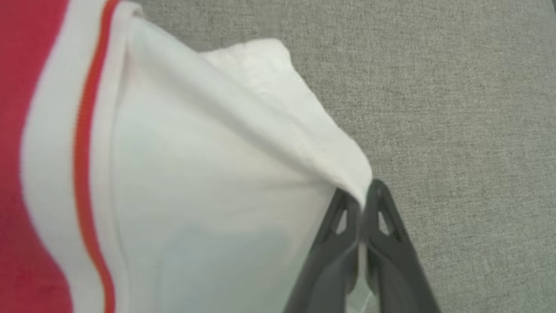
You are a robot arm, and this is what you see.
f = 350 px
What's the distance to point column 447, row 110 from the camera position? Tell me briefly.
16.2 centimeters or so.
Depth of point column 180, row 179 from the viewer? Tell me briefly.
Point column 180, row 179 sits about 13.6 centimeters away.
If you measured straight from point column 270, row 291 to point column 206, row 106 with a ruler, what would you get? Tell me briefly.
Somewhere around 7.2 centimeters.
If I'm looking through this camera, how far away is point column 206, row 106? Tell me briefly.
The camera is 13.7 centimeters from point column 206, row 106.
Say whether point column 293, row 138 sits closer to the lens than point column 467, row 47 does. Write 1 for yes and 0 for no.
1
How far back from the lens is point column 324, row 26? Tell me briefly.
Looks like 15.9 centimeters.
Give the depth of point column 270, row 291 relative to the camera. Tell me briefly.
13.3 centimeters from the camera.
